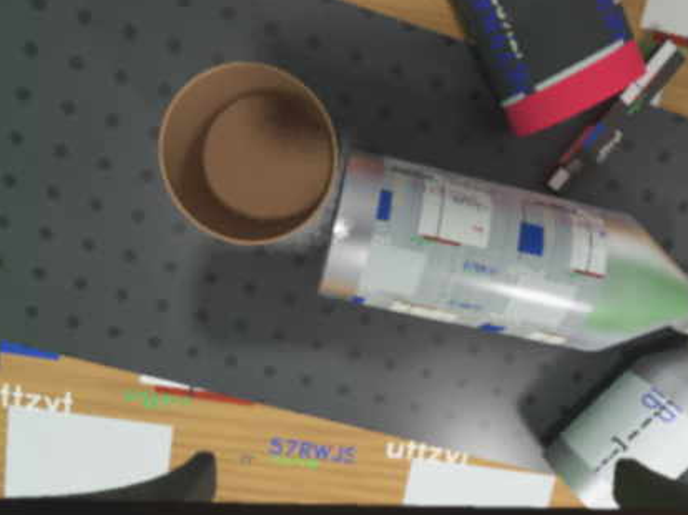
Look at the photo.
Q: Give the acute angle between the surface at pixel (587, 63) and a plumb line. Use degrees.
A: 82°
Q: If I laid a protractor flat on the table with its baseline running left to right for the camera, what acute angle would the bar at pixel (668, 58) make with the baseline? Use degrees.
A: 52°
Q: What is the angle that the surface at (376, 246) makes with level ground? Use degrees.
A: 5°
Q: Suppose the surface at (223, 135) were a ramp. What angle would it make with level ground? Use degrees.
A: 0°
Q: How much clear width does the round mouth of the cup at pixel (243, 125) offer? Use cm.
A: 6 cm
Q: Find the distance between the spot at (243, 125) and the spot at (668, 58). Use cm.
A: 21 cm
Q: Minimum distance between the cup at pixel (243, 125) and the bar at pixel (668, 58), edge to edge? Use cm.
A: 11 cm
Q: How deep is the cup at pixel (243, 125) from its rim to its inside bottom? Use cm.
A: 7 cm
